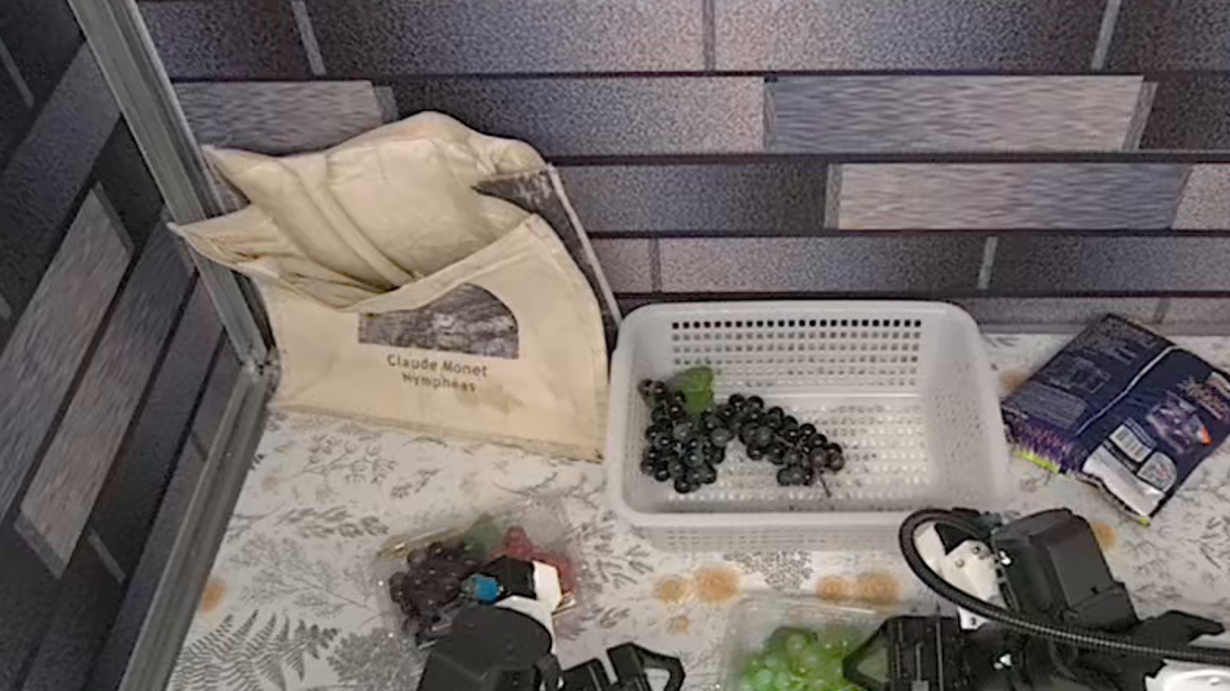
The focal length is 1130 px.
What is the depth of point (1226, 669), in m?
0.615
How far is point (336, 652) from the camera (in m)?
0.995
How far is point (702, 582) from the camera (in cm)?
103.7
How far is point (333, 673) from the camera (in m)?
0.982
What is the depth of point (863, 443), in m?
1.139
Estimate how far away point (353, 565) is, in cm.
105.1
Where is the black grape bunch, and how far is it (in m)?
(686, 426), 1.047 m
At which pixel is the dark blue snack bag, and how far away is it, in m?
(1146, 419), 1.106 m
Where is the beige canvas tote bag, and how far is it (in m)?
(474, 311), 1.083 m
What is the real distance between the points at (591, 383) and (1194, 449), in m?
0.588
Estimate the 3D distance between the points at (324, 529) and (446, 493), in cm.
11.7
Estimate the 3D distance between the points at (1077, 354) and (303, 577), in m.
0.792
